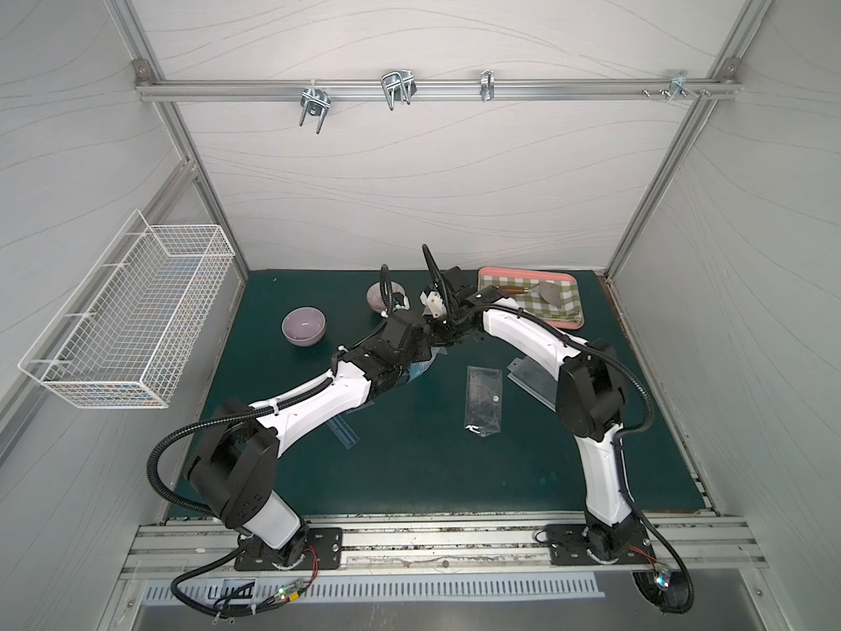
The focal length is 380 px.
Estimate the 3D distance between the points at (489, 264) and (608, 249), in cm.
37.8
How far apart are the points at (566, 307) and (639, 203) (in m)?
0.35
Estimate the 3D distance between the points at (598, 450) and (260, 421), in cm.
48.6
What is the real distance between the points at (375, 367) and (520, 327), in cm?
24.8
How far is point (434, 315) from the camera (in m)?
0.86
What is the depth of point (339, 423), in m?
0.92
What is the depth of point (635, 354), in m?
1.06
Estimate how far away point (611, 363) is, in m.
0.56
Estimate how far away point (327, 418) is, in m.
0.56
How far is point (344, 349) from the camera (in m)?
0.66
